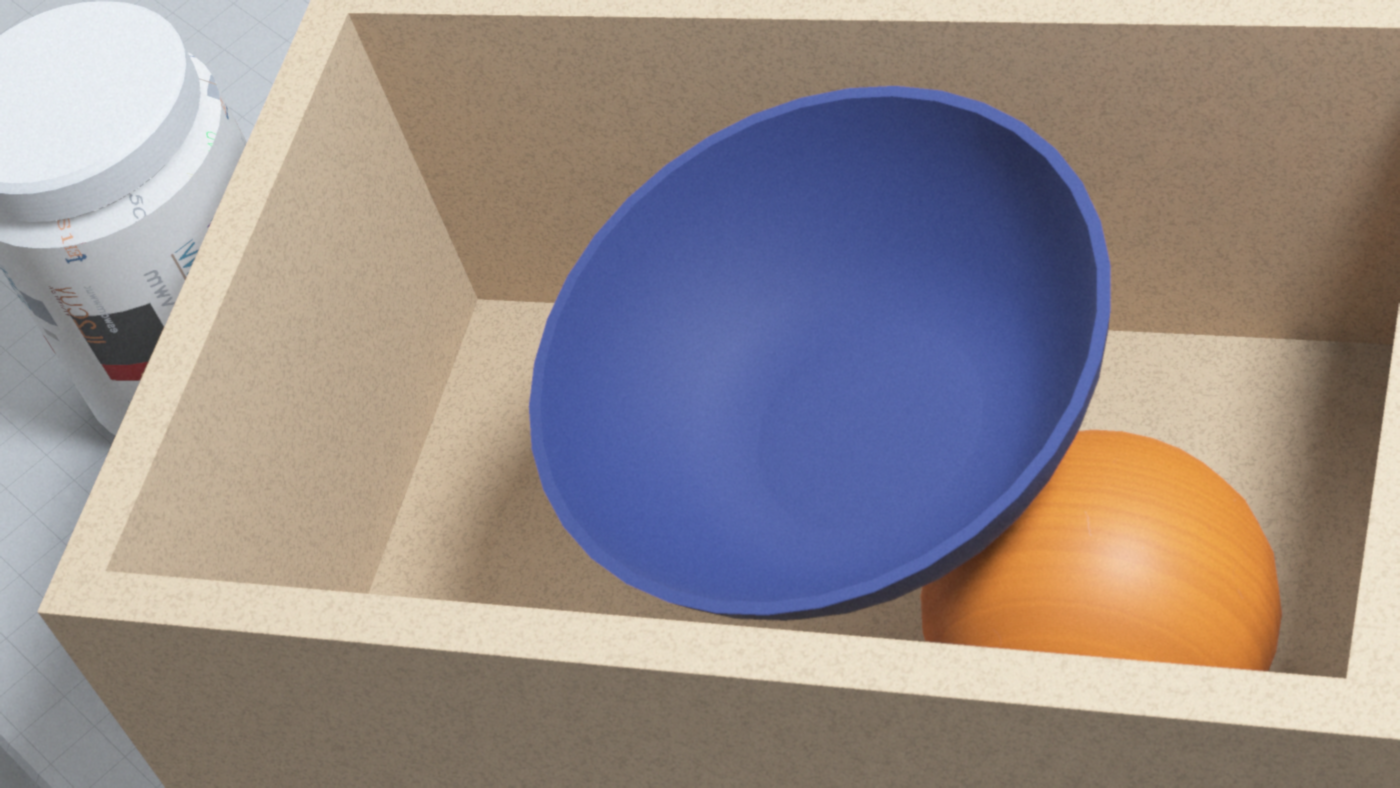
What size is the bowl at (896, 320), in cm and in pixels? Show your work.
Actual size ~ 13.8 cm
Opposite edges: (547, 495), (1099, 219)
Size in pixels = sqrt((1099 - 547)**2 + (495 - 219)**2) = 617 px
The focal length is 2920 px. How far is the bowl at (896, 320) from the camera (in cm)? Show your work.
Distance from the camera = focal length * actual size / size in pixels = 2920 * 13.8 / 617 = 65.3 cm
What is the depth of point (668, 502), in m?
0.684
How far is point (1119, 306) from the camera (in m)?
0.774
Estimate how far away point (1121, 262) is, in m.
0.759
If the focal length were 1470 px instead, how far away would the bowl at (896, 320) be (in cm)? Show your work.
Distance from the camera = focal length * actual size / size in pixels = 1470 * 13.8 / 617 = 32.9 cm
